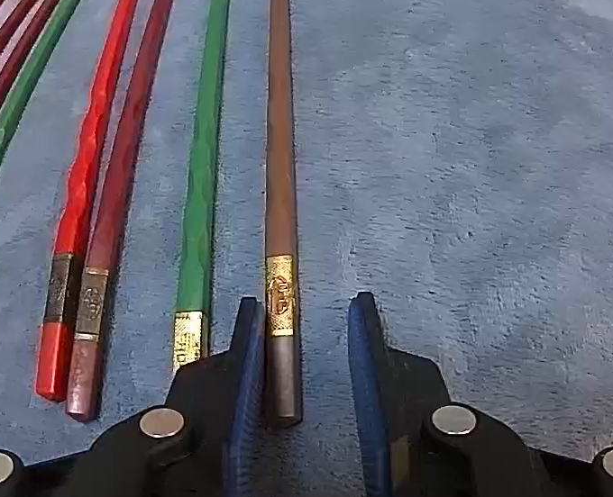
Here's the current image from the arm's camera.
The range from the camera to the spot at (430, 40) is 158 millimeters.
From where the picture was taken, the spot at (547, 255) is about 125 millimeters away.
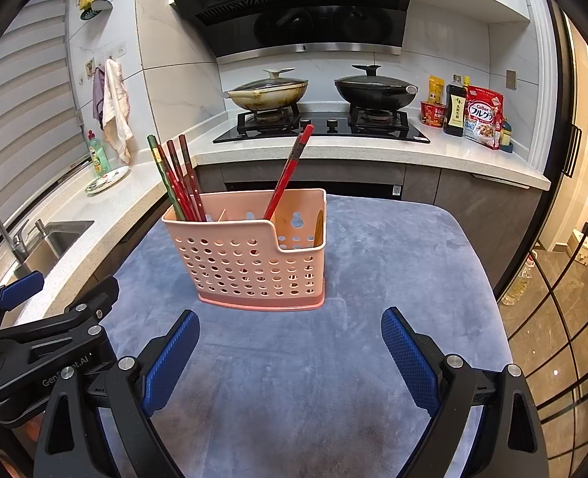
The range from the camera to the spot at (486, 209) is 654 millimeters.
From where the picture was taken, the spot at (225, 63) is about 984 millimeters away.
